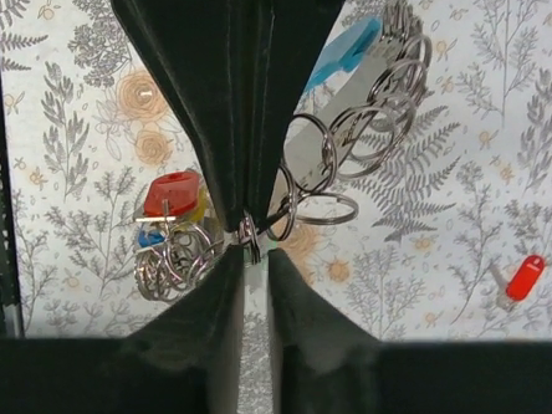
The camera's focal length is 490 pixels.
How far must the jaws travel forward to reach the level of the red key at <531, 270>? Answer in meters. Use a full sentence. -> Only counting the approach direction, the red key at <531, 270> is forward of the fingertip plane by 0.16 m.
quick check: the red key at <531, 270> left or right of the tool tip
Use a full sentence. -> Relative to the end effector, the red key at <531, 270> falls on the right.
